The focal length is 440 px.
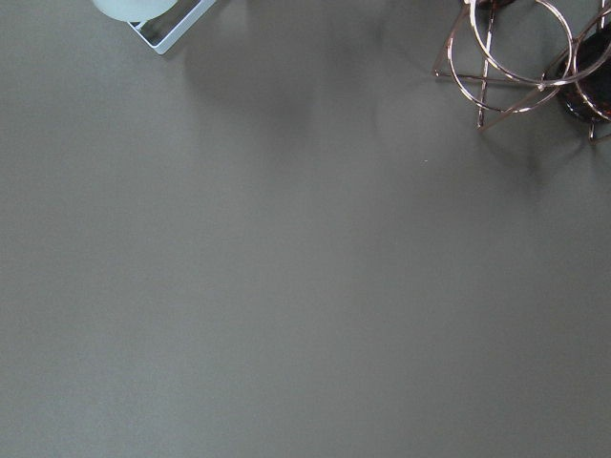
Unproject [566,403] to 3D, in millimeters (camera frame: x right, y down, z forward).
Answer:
(216, 142, 366)

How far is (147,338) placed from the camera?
39.4 cm

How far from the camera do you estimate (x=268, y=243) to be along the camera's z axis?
387 mm

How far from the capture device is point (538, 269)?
36.9cm

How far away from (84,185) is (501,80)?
0.373 m

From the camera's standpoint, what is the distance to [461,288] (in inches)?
14.70

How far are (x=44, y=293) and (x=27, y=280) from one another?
2.1cm

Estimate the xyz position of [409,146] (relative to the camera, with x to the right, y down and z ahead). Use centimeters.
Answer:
(8.8, -7.2, 37.8)

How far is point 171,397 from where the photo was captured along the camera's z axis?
1.285 ft

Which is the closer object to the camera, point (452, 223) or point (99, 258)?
point (452, 223)

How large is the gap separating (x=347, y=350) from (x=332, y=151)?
0.564 ft

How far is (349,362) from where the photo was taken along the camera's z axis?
0.380m

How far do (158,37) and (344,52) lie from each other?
16.3cm

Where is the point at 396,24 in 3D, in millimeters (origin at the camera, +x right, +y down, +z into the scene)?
(78, -178, 380)

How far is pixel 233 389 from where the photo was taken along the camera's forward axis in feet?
1.271

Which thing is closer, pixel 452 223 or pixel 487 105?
pixel 487 105

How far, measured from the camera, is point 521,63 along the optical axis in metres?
0.369

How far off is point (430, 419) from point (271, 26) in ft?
1.196

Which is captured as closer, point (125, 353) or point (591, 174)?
point (591, 174)

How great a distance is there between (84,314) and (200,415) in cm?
13.8

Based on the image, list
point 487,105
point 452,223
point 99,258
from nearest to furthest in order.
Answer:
1. point 487,105
2. point 452,223
3. point 99,258

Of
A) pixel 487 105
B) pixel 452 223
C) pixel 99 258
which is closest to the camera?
pixel 487 105

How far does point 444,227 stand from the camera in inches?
14.75
